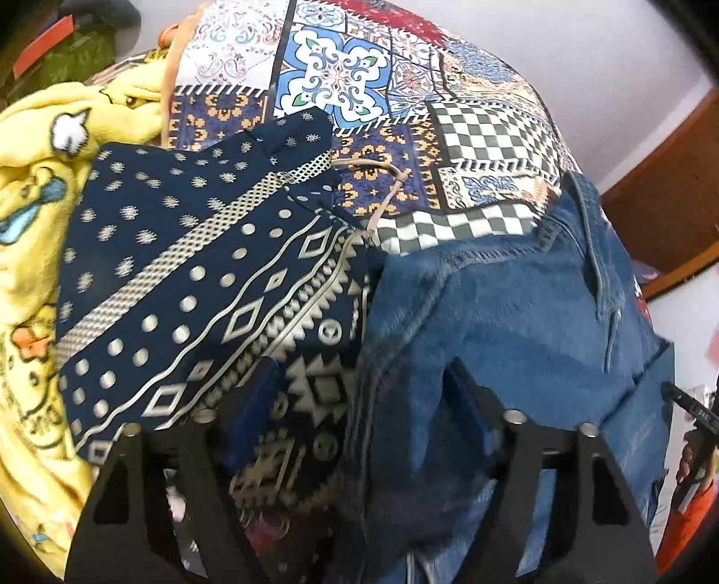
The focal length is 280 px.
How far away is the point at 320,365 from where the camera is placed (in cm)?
12.5

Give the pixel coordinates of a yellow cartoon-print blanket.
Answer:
[31, 234]

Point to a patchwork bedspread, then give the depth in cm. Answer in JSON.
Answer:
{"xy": [342, 81], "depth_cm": 23.8}

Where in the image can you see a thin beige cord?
(387, 198)

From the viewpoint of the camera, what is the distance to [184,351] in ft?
0.382

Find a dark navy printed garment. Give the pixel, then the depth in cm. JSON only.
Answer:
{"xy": [189, 270], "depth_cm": 13.2}

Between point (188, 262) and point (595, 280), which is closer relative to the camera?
point (188, 262)

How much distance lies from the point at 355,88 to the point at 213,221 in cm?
22.4

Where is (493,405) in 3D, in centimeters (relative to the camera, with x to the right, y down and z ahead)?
(4.4, 3.7, 7.8)

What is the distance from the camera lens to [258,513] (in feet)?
0.309

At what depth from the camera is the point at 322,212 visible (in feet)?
0.566

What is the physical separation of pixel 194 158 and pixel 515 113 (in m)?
0.342

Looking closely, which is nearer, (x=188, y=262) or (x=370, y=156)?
(x=188, y=262)

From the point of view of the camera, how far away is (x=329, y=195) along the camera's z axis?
20.3 centimetres

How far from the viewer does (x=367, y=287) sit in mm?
149

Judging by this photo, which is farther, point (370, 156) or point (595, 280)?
point (370, 156)

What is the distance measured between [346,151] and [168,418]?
0.256 m

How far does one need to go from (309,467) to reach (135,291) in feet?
0.413

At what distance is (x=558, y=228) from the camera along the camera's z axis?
0.533 ft

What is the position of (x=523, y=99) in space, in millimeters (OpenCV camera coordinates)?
(231, -270, 268)

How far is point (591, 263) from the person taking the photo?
6.08 inches
